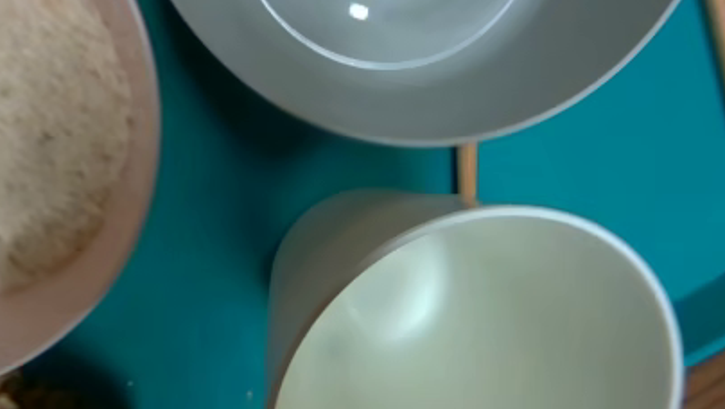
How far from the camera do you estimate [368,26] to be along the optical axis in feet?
0.53

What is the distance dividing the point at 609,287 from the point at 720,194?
0.12 m

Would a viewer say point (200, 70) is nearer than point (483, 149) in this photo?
Yes

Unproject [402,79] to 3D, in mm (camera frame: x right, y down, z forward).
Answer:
(10, -34, 162)

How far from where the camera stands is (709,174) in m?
0.21

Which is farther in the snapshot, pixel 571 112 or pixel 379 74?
pixel 571 112

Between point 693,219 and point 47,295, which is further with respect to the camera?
point 693,219

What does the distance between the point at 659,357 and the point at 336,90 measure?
0.296 ft

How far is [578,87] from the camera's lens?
13.3 centimetres

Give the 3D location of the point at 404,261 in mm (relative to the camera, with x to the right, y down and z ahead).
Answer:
(12, 17, 176)

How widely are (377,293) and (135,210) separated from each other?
81mm

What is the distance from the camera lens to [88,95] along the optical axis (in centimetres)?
13.7

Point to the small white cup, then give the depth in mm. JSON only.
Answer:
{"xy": [472, 354], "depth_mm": 158}

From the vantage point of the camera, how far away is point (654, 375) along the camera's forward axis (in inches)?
4.28

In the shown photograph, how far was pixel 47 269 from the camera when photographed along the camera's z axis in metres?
0.14

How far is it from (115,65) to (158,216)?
0.04m

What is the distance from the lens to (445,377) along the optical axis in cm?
16.0

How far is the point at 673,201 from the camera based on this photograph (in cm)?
20.4
